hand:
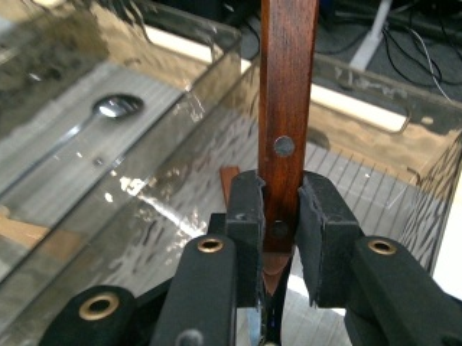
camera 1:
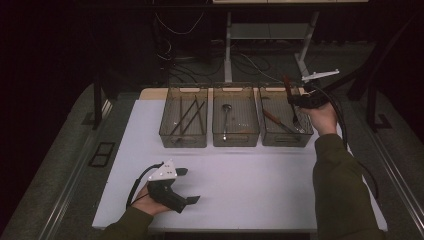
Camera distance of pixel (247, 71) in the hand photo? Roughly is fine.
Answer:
about 10 in
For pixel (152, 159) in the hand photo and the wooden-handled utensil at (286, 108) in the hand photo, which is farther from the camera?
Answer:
pixel (152, 159) in the hand photo
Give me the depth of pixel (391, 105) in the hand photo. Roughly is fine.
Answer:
about 9 in
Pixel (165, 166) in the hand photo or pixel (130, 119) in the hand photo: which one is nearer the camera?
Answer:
pixel (165, 166) in the hand photo
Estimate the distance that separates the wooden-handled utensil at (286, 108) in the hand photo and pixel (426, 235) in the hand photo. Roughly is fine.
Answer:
about 6 in
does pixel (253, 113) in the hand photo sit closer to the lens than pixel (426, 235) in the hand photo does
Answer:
nope
